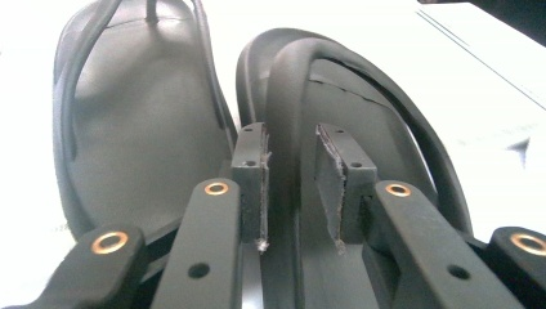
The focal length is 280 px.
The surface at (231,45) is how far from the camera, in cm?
Its depth is about 27.6 cm.

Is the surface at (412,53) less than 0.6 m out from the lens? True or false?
true

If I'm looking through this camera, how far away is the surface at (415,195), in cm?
Maybe 7.3 cm.

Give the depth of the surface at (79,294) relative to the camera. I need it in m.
About 0.045 m.

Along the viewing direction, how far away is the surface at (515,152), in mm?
238 mm, roughly.

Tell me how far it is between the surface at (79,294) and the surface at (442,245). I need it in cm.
approx 6.7 cm

